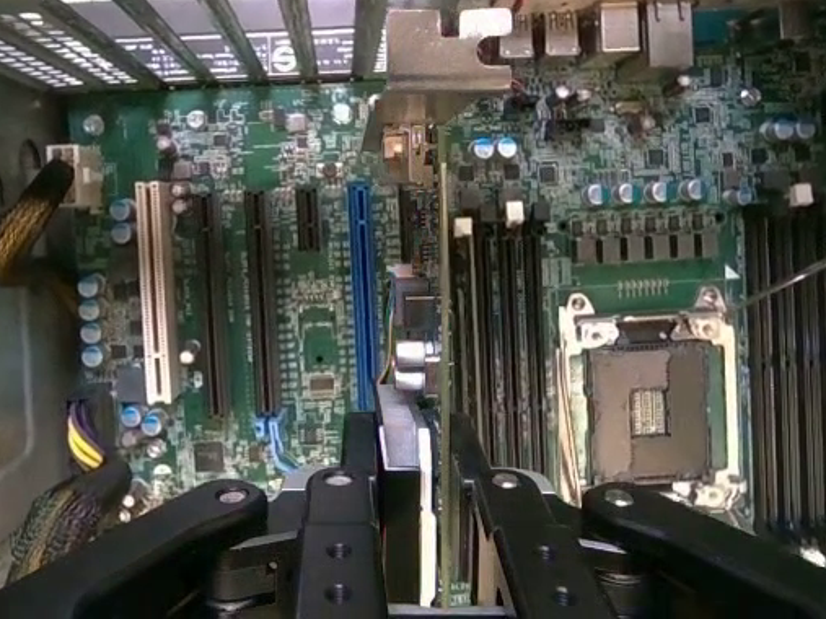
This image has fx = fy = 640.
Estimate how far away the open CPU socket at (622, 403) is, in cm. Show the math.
True span: about 7.6 cm
Edge pixels: (559, 406), (736, 398)
Apparent span = sqrt((736 - 559)^2 + (406 - 398)^2) = 177 px
Distance from the camera = focal length * true span / apparent span = 640 * 7.6 / 177 = 27.5 cm
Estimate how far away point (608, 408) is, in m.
0.262
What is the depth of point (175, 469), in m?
0.260
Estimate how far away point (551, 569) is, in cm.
7.9
